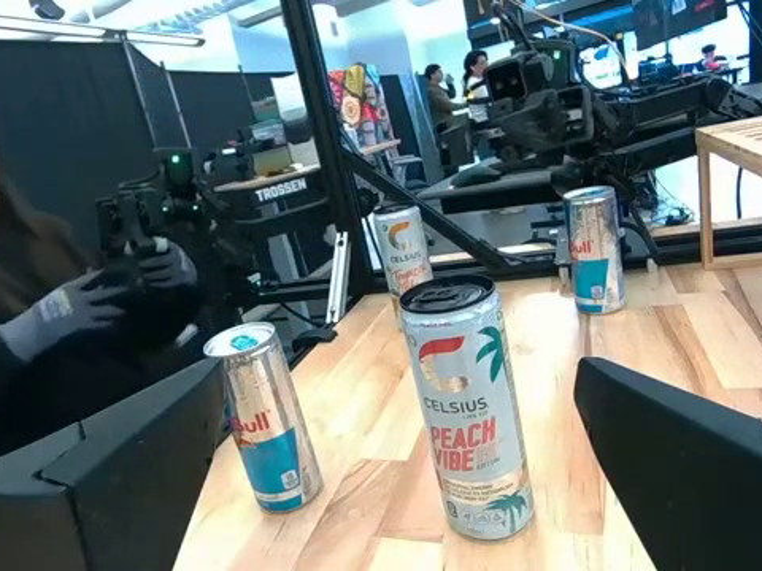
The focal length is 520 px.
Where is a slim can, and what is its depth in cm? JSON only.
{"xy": [451, 311], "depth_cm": 26.9}
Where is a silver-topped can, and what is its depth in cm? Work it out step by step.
Location: (592, 208)
Endpoints: (589, 188), (602, 313)
Size in pixels = √((602 - 589)² + (313 - 188)²) = 126 px
Physical size ≈ 13.8 cm
Distance = focal length · physical size / size in pixels = 520 · 13.8 / 126 = 57.0 cm
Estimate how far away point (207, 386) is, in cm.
9.6
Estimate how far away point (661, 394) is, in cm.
8.5
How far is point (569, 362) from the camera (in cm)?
49.2
